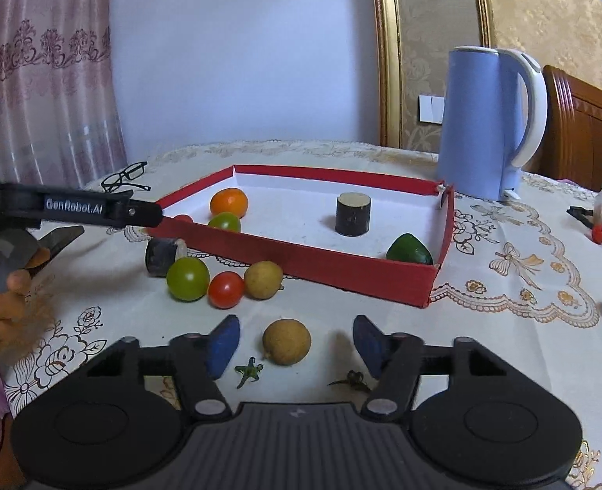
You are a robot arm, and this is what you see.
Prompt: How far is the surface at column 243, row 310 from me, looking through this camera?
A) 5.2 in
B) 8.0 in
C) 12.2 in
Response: B) 8.0 in

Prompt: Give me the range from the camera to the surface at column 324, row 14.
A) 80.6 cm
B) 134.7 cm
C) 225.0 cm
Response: A) 80.6 cm

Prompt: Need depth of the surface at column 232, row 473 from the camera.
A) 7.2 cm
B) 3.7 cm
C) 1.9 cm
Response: B) 3.7 cm

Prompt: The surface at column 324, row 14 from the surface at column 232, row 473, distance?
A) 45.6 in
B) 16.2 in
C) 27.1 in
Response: A) 45.6 in

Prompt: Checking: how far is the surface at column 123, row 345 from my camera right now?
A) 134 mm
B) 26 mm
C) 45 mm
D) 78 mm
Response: D) 78 mm

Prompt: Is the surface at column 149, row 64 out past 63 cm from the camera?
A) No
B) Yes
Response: B) Yes

